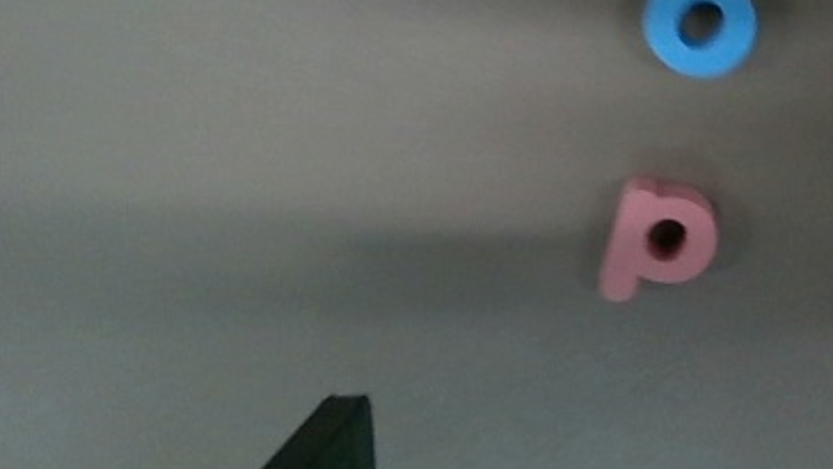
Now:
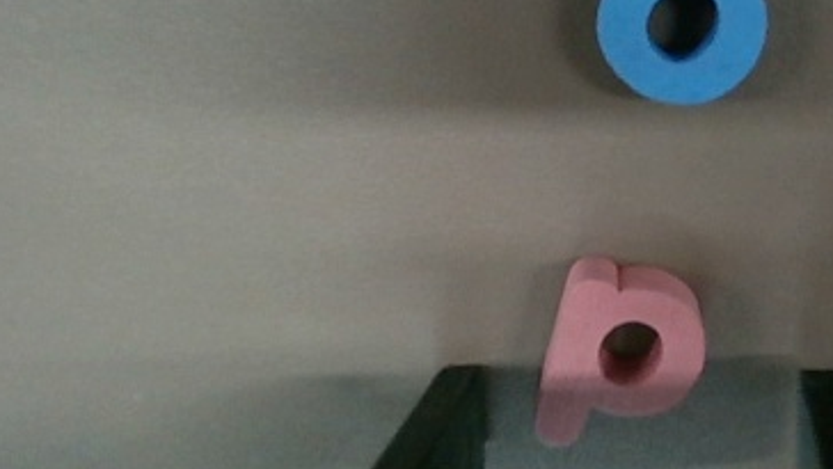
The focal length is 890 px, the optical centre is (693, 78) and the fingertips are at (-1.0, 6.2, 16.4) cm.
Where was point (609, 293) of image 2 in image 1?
[652, 199]
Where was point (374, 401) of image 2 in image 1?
[474, 255]
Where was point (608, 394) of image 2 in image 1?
[651, 266]
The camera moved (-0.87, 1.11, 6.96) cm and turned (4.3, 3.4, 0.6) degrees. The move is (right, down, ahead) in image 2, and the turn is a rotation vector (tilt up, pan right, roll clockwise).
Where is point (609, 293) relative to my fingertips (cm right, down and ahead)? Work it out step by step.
Same point in image 1: (652, 199)
Lens distortion: small
Corrected for the turn = (652, 199) rotated by (-4.3, -3.4, -0.6) degrees = (600, 269)
Parallax in y = 269 - 293 = -24 px
Pixels from centre = 269 - 78 = 191 px
Depth = (focal length · move down - pixels from centre · move ahead) / parallax = (890 · 1.11 - 191 · 6.96) / (-24) = (987.9 - 1329.36) / (-24) = -341.46 / (-24) = 14.2 cm
Right of the camera = (x - centre x) · depth / focal length = (609 - 693) · 14.2 / 890 = -1.3 cm
Down from the camera = (y - centre y) · depth / focal length = (293 - 78) · 14.2 / 890 = 3.4 cm
From the fingertips = (right, down, depth) - fingertips = (-1.3, 3.4, 14.2) - (-1.0, 6.2, 16.4) = (-0.3, -2.8, -2.2) cm
Would closing now pinch that exact spot? no
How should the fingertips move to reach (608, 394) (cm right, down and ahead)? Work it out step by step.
Same point in image 1: (651, 266)
Lens distortion: small
Corrected for the turn = (651, 266) rotated by (-4.3, -3.4, -0.6) degrees = (599, 339)
Parallax in y = 339 - 394 = -55 px
Pixels from centre = 339 - 78 = 261 px
Depth = (focal length · move down - pixels from centre · move ahead) / parallax = (890 · 1.11 - 261 · 6.96) / (-55) = (987.9 - 1816.56) / (-55) = -828.66 / (-55) = 15.1 cm
Right of the camera = (x - centre x) · depth / focal length = (608 - 693) · 15.1 / 890 = -1.4 cm
Down from the camera = (y - centre y) · depth / focal length = (394 - 78) · 15.1 / 890 = 5.4 cm
From the fingertips = (right, down, depth) - fingertips = (-1.4, 5.4, 15.1) - (-1.0, 6.2, 16.4) = (-0.4, -0.8, -1.3) cm
Would closing now pinch that exact spot? yes
